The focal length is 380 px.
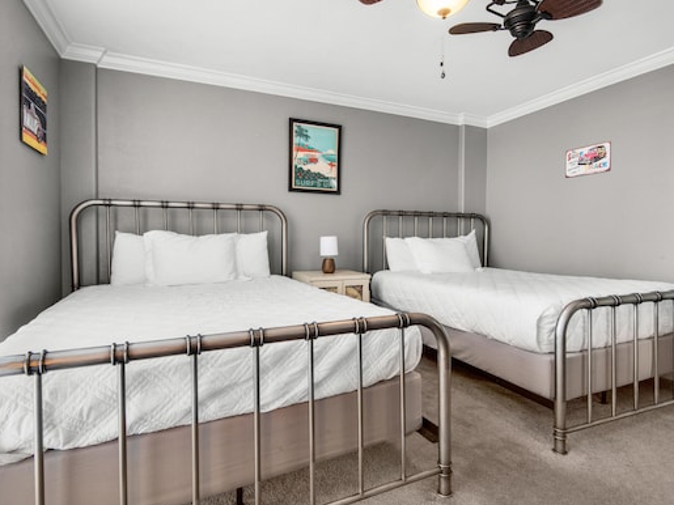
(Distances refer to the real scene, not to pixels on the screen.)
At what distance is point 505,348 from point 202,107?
2939 millimetres

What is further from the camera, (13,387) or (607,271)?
(607,271)

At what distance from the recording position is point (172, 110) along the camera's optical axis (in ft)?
10.2

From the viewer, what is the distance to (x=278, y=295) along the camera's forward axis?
2.18m

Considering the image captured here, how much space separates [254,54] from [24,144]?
159cm

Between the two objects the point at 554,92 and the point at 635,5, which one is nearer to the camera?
the point at 635,5

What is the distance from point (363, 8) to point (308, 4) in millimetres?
325

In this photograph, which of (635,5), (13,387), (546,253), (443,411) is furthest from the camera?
(546,253)

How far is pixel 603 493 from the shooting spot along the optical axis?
1.50 metres

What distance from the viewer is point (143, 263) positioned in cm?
272

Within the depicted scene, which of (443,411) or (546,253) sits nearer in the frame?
(443,411)

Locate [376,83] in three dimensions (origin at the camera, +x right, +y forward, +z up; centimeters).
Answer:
(35, 337, 152)

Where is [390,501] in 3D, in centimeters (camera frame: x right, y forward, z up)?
(21, 147, -96)

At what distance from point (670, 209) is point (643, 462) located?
6.28ft

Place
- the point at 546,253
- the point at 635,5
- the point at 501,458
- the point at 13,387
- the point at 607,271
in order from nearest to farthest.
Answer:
1. the point at 13,387
2. the point at 501,458
3. the point at 635,5
4. the point at 607,271
5. the point at 546,253

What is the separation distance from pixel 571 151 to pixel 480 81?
1.06 metres

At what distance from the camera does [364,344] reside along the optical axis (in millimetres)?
1458

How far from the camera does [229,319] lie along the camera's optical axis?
1.55 metres

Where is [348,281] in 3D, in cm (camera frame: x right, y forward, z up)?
(10, 318, -24)

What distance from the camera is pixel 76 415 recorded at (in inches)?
42.6

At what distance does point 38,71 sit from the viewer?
2.36 metres

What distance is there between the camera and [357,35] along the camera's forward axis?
2564 millimetres

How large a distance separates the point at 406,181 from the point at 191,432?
3389mm
